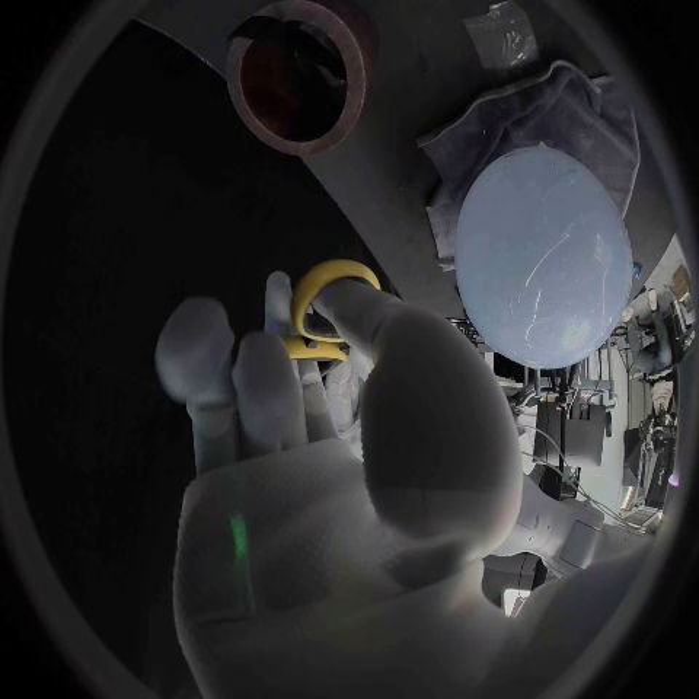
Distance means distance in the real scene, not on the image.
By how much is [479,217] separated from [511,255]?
4.1cm

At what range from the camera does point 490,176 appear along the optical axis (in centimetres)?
11.4

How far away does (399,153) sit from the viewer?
0.18m

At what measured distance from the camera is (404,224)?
0.906 feet

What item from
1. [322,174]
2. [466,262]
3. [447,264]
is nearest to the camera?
[466,262]

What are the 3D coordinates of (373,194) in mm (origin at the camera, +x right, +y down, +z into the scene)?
(41, -172, 240)

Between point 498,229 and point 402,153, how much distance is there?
14.0cm

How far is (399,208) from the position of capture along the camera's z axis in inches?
9.92

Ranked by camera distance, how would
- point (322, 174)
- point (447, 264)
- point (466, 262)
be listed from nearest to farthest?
1. point (466, 262)
2. point (322, 174)
3. point (447, 264)

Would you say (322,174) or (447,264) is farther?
(447,264)

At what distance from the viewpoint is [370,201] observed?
0.25 m

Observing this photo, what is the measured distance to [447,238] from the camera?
0.878 ft

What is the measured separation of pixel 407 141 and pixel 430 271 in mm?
226

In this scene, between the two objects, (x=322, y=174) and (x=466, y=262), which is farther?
(x=322, y=174)

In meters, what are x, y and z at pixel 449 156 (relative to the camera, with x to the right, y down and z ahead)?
(0.117, -0.173, 0.161)

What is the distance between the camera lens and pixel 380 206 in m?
0.26

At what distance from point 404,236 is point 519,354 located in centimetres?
23.1

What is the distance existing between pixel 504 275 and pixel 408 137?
15.9 cm

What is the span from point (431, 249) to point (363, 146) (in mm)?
187

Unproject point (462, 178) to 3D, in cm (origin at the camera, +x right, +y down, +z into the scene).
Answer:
(14.0, -16.2, 17.4)

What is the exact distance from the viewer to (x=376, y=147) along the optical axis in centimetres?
18.1

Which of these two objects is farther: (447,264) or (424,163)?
(447,264)

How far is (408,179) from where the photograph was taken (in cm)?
20.9
